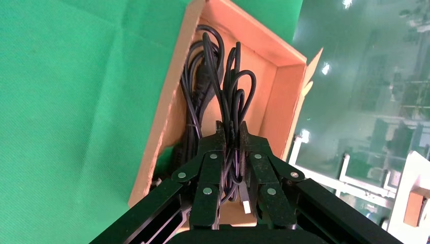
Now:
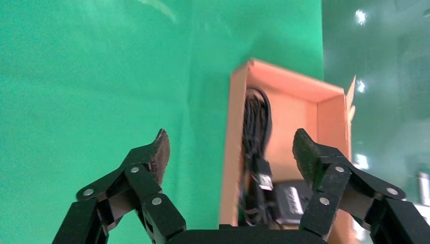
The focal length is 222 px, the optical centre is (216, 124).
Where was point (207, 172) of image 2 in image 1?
[134, 113]
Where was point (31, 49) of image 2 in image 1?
out of view
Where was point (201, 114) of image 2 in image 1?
[139, 42]
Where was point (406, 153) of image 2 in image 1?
[341, 137]
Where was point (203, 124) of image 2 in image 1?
[139, 56]
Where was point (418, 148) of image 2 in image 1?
[351, 134]
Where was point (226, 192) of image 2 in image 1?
[151, 141]
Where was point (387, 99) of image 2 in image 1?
[343, 86]
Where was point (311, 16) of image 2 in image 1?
out of view
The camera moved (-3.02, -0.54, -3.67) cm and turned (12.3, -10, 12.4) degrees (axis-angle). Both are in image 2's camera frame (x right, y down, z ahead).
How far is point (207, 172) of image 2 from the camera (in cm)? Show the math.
In image 1: (134, 113)
Lens distortion: small
Without the rotation = (134, 113) rotated by (-12.3, 10, -12.4) degrees = (179, 174)
Disparity in x = 179 - 207 = -28 px
Pixels from centre = 179 - 216 = -37 px
Depth = (focal length * move right - pixels from centre * move ahead) / disparity = (222 * (-3.02) - (-37) * (-3.67)) / (-28) = (-670.44 - 135.79) / (-28) = -806.23 / (-28) = 28.8 cm
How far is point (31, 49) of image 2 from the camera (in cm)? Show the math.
In image 1: out of view, so can't triangulate
Depth by eye ~ 22.8 cm
